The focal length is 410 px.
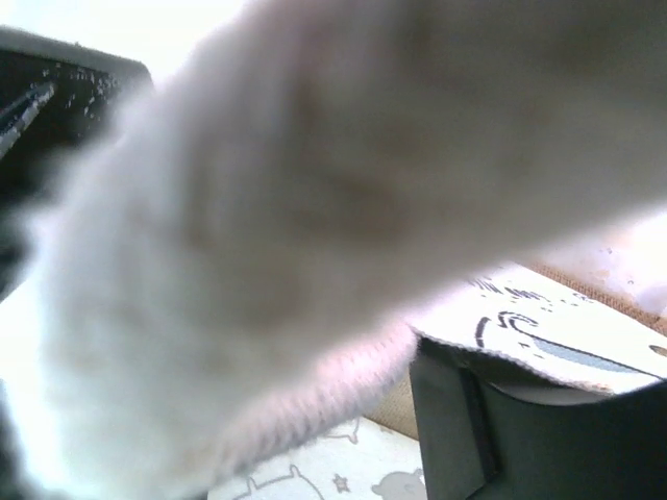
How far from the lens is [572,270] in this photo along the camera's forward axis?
0.225 m

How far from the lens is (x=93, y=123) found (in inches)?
4.51

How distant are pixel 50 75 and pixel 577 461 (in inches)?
4.95

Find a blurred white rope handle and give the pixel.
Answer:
[261, 240]

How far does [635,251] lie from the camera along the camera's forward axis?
0.722 ft

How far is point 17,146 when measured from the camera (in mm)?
98

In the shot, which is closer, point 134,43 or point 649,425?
point 649,425

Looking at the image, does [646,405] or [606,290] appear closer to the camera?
[646,405]

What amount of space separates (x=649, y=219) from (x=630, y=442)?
23.8 cm

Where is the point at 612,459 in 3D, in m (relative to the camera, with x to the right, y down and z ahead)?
(0.021, 0.016, 0.031)

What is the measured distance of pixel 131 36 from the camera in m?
0.217

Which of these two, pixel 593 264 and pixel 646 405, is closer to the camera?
pixel 646 405

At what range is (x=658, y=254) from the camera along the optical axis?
0.720ft

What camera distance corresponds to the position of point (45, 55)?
0.095 metres

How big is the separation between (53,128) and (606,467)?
12.9cm

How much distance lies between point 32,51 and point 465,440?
0.118 m

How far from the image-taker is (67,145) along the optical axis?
110mm

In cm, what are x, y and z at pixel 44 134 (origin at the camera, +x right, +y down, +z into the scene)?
(-7.4, -3.0, 10.3)
